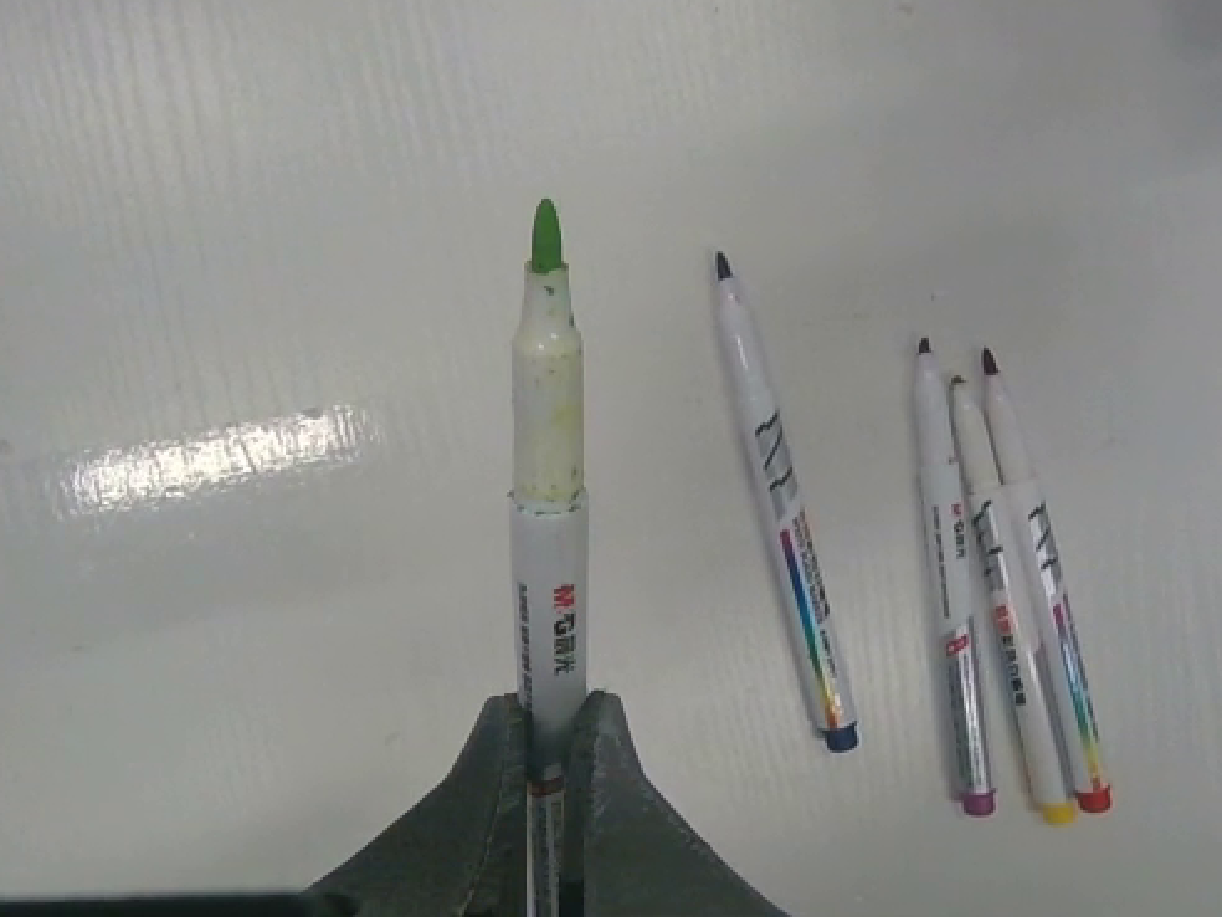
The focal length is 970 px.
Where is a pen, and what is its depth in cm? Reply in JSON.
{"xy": [781, 505], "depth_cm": 25.0}
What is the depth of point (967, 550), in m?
0.259
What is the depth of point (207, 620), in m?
0.244
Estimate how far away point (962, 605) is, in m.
0.259
